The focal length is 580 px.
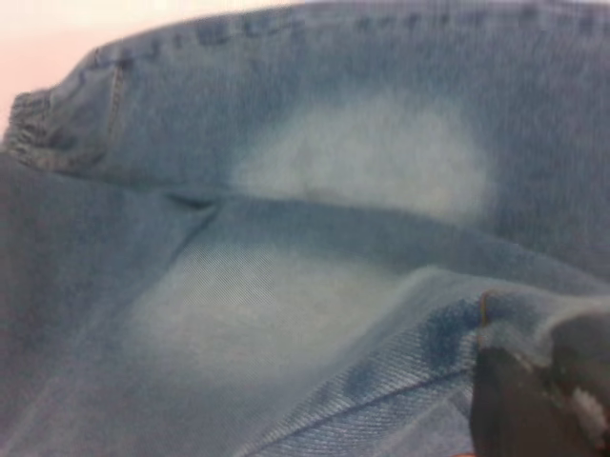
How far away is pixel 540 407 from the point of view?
0.10m

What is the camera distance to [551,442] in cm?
8.8

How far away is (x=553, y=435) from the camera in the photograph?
0.297 ft

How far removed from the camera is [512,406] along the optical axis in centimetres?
10.0

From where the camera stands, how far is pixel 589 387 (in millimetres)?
109

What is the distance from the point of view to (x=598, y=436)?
10.8 cm
